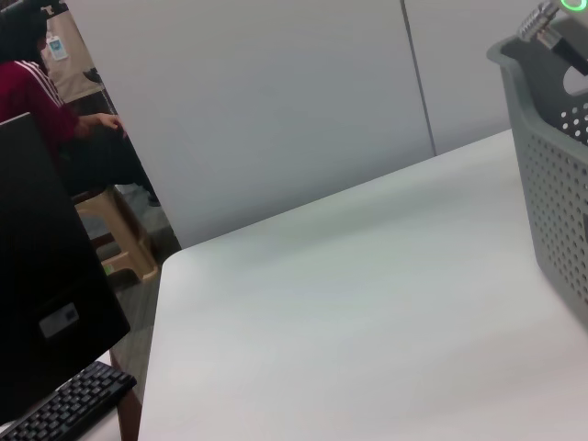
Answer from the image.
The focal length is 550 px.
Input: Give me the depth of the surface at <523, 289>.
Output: 47.0cm
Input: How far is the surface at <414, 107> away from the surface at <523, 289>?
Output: 35.6cm
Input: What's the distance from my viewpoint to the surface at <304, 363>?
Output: 47.3cm
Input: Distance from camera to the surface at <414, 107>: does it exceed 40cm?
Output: Yes
